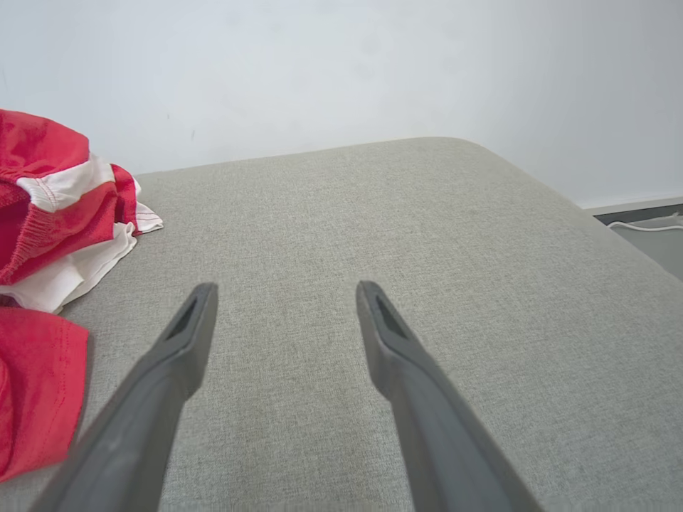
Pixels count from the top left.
**Give the depth of pixel (530, 311) relative to the camera.**
261mm

**Which object, pixel (572, 423) or pixel (469, 304), has more distance to the camera?**
pixel (469, 304)

**Estimate how far from the lens pixel (490, 385) is.**
220mm

**For pixel (247, 410) and pixel (363, 97), whose distance to the camera is larger?**
pixel (363, 97)

**For this image, determine the depth of pixel (529, 262).**
298mm

**Length of the straight line joining pixel (469, 304) and pixel (529, 262)?**
76mm

